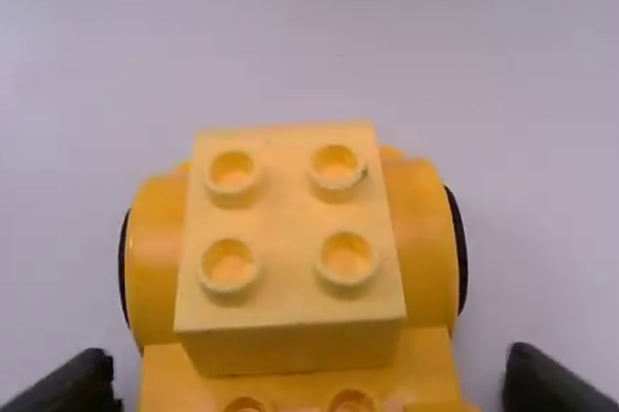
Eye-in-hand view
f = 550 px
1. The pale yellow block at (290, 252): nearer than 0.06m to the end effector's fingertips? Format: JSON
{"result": true}
